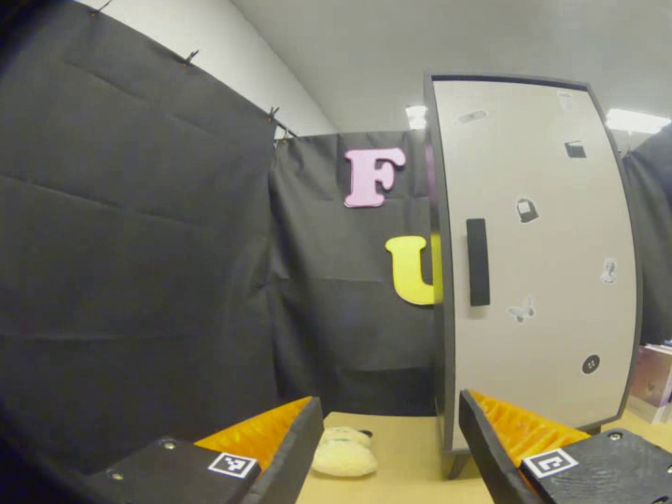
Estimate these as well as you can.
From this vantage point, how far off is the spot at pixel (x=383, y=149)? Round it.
Roughly 122 cm.
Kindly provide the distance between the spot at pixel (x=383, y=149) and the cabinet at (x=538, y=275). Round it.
Best guess: 103 cm.
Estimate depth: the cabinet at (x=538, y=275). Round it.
About 36 cm.
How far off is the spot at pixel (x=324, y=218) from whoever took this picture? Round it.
Its depth is about 111 cm.
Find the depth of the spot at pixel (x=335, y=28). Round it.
About 148 cm.
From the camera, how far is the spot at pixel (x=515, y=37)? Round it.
Close to 130 cm.
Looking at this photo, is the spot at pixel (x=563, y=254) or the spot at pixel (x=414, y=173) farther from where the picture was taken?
The spot at pixel (x=414, y=173) lies farther out.
